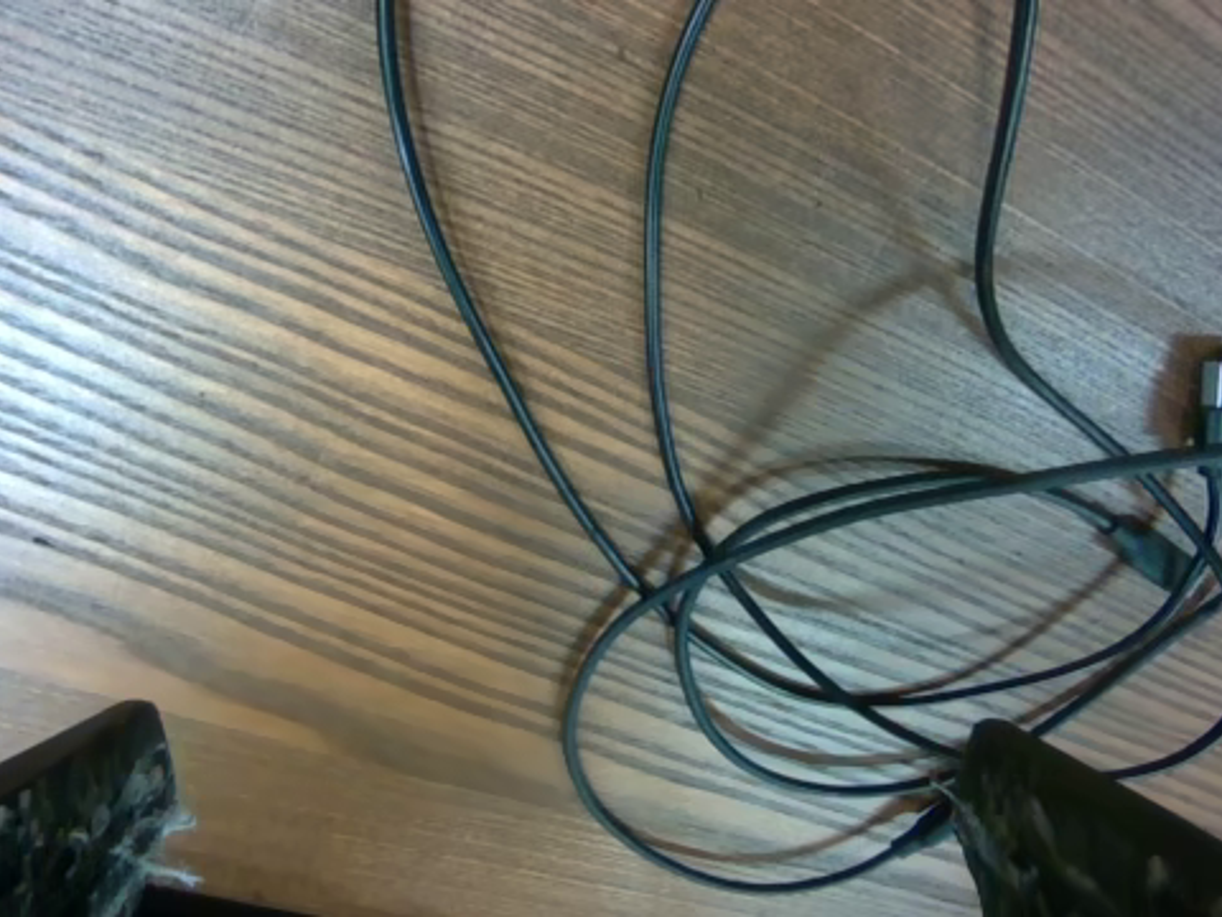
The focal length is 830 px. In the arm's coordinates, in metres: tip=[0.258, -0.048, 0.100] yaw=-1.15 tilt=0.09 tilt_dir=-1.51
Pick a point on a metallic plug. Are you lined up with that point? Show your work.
Metallic plug: pixel (1215, 390)
Where the gripper would land: (529, 376)
Gap right in the picture ≈ 0.174 m
Gap up in the picture ≈ -0.006 m
Picture right, in the arm's axes = (cos(yaw), sin(yaw)) = (cos(-1.15), sin(-1.15)) = (0.408, -0.913)
Picture up, in the arm's axes = (-sin(yaw), cos(yaw)) = (0.913, 0.408)
Move = gap right × picture right + gap up × picture up = 0.174 × (0.408, -0.913) + (-0.006) × (0.913, 0.408) = (0.066, -0.161) m
Target = tip + move = (0.258, -0.048) + (0.066, -0.161) = (0.324, -0.209) m
Distance to move = √(0.066² + (-0.161)²) = 0.174 m
Lined up (within 0.02 m)? 0.174 ≥ 0.02, so no
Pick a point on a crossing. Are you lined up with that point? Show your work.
Crossing: pixel (663, 592)
Where the gripper would land: (529, 376)
Gap right in the picture ≈ 0.036 m
Gap up in the picture ≈ -0.062 m
Picture right, in the arm's axes = (cos(yaw), sin(yaw)) = (cos(-1.15), sin(-1.15)) = (0.408, -0.913)
Picture up, in the arm's axes = (-sin(yaw), cos(yaw)) = (0.913, 0.408)
Move = gap right × picture right + gap up × picture up = 0.036 × (0.408, -0.913) + (-0.062) × (0.913, 0.408) = (-0.042, -0.058) m
Target = tip + move = (0.258, -0.048) + (-0.042, -0.058) = (0.216, -0.106) m
Distance to move = √((-0.042)² + (-0.058)²) = 0.072 m
Lined up (within 0.02 m)? 0.072 ≥ 0.02, so no
